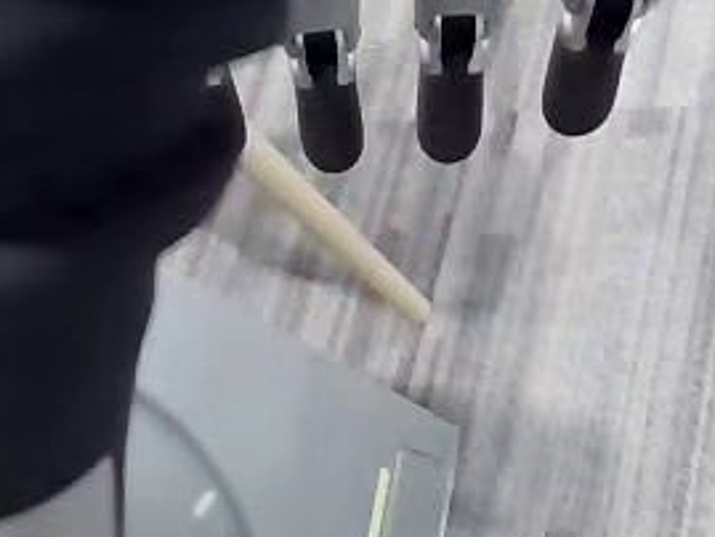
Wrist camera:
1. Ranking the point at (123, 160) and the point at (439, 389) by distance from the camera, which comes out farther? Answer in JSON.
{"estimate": "point at (439, 389)"}
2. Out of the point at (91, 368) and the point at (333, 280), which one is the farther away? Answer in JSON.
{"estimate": "point at (333, 280)"}
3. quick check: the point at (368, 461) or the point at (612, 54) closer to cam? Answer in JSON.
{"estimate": "point at (612, 54)"}
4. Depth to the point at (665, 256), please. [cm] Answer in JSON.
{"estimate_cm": 63.1}
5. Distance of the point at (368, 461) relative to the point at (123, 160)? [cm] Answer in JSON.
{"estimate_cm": 44.2}
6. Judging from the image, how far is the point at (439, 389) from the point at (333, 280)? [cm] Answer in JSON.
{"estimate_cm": 15.4}
